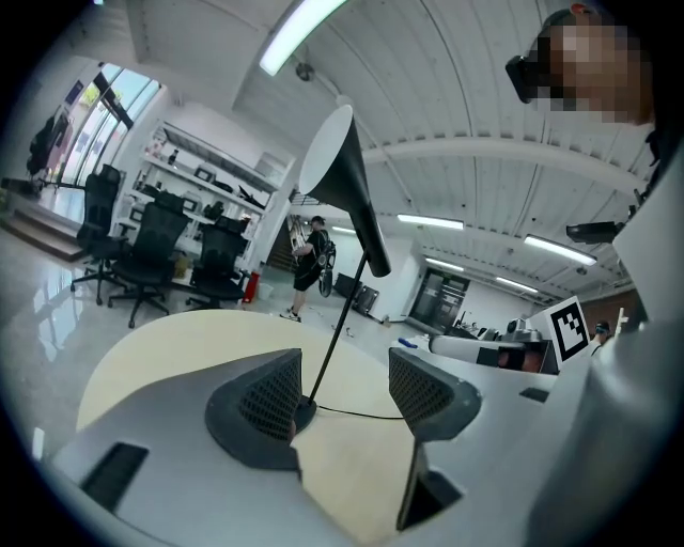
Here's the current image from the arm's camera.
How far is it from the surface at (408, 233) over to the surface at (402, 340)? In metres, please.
Roughly 3.910 metres.
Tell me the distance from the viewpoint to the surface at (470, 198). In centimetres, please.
190.9 centimetres.
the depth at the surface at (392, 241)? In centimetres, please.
487.8 centimetres from the camera.
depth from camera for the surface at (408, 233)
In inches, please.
171.7 inches, roughly.
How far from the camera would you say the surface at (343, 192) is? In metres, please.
0.217 metres from the camera.
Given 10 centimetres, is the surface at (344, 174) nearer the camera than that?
no
